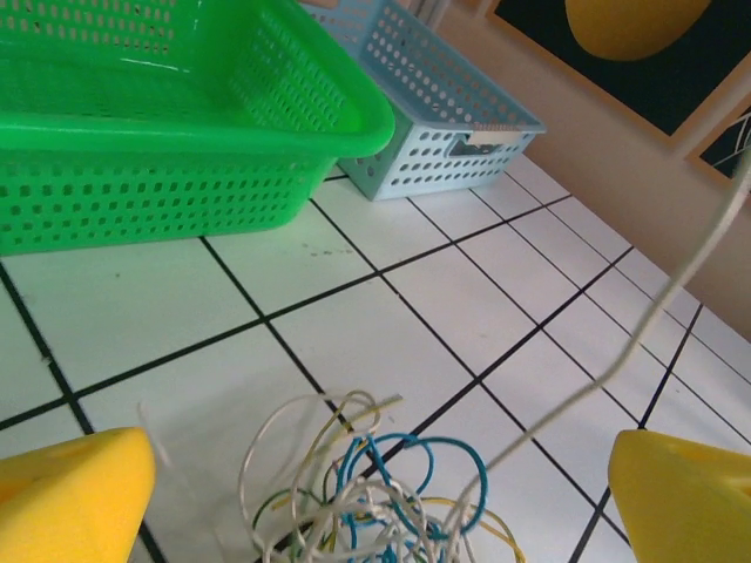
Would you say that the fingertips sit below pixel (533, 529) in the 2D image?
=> no
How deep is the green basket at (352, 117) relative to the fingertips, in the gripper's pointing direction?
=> 24.1 centimetres
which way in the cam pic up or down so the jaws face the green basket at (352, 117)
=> up
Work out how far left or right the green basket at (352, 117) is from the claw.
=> left: 1.6 centimetres
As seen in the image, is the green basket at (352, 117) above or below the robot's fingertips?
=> above
